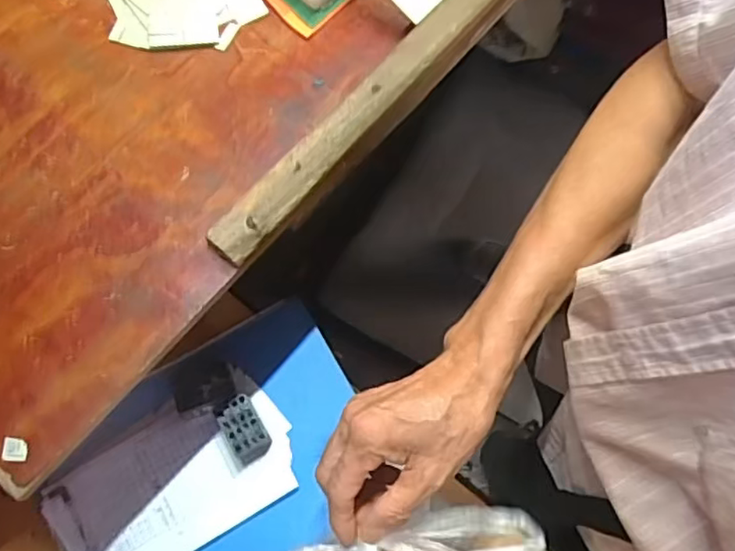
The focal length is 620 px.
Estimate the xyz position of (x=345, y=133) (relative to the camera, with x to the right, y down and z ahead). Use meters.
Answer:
(-0.018, -0.111, 0.482)

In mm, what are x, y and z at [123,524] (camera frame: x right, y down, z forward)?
(-231, 236, 584)

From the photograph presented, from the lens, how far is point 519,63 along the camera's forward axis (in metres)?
1.671

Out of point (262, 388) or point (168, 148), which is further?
point (262, 388)

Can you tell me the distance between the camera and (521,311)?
40.5 centimetres

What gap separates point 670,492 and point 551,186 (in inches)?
7.99

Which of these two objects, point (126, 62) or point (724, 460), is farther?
point (126, 62)

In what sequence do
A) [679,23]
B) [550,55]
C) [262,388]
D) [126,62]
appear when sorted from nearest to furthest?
1. [679,23]
2. [126,62]
3. [262,388]
4. [550,55]

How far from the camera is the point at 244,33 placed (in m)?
0.534

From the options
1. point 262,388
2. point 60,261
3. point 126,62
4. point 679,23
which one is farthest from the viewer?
point 262,388

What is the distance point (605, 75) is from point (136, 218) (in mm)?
1594

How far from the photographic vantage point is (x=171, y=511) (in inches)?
23.28

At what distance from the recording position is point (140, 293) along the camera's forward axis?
0.453 metres

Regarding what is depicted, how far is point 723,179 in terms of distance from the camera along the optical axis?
1.046 feet

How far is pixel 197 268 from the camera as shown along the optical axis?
460mm

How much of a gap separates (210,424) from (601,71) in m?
1.538

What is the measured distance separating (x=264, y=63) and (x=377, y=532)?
0.378 metres

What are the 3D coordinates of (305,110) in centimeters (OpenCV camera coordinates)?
(-5.3, -13.9, 51.6)

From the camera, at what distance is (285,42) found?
1.754ft

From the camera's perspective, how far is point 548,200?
0.423m

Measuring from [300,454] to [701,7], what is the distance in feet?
1.619

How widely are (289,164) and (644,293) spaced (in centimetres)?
26.8

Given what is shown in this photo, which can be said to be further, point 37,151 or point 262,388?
point 262,388
